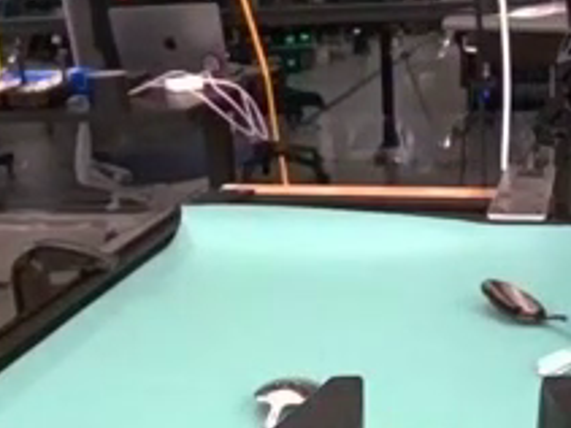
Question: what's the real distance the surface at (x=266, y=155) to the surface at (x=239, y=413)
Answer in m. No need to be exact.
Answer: 1.96

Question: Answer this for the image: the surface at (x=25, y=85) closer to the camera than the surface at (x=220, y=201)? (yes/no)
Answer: No

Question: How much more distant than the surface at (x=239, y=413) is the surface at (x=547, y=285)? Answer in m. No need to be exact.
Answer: 0.13

